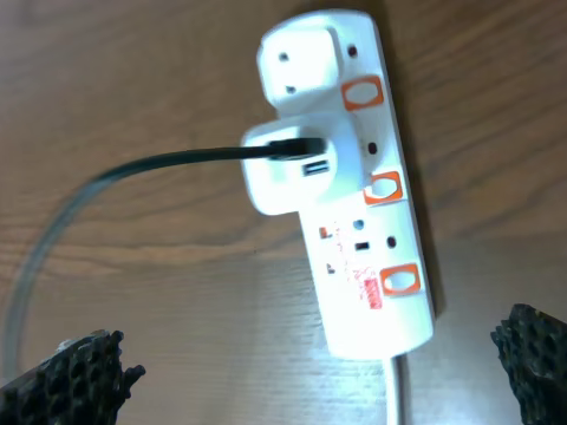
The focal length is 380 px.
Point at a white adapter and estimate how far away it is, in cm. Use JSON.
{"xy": [343, 187], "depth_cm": 19.7}
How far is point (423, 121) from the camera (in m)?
0.230
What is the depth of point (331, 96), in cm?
21.7
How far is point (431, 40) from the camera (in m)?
0.221
